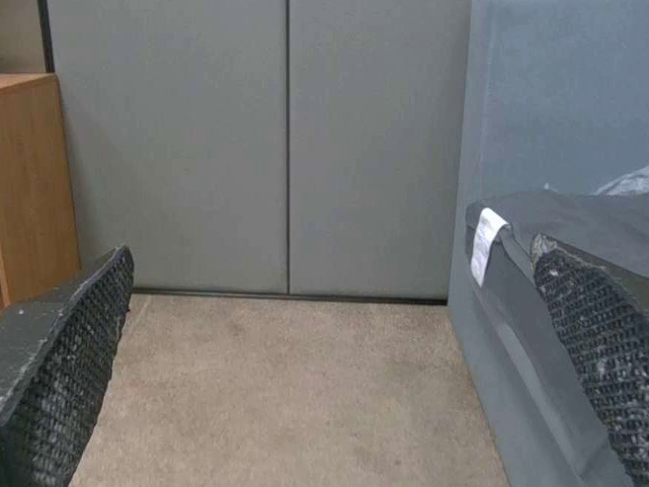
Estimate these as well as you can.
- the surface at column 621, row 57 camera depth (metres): 0.88
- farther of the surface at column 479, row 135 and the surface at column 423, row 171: surface at column 423, row 171
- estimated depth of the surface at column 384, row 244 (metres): 1.20
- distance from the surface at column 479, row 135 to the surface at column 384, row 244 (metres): 0.34
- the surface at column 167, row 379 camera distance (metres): 0.98
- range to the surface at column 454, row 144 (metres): 1.10
